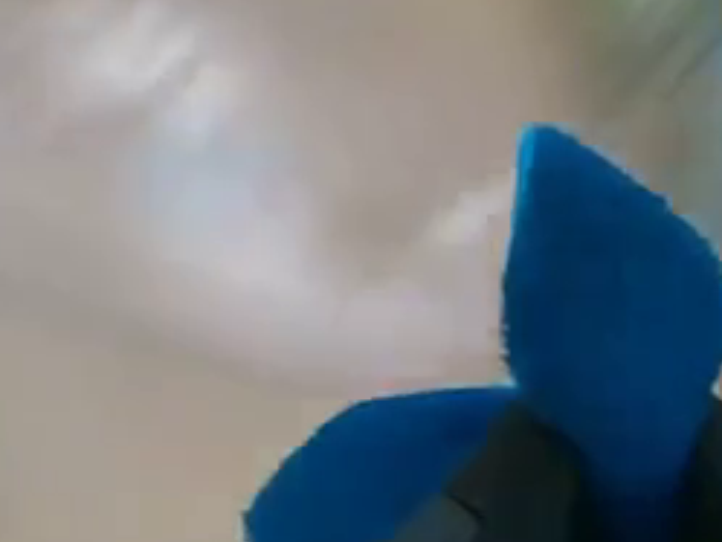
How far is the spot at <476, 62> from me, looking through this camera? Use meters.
Roughly 0.352 m.

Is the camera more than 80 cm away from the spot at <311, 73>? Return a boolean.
False

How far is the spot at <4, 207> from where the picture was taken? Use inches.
Maybe 12.0 in.

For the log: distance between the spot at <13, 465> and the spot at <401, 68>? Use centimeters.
Roughly 18.0 cm in a straight line.

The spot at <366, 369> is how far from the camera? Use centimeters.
About 30.1 cm from the camera.

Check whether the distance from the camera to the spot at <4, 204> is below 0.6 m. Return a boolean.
True

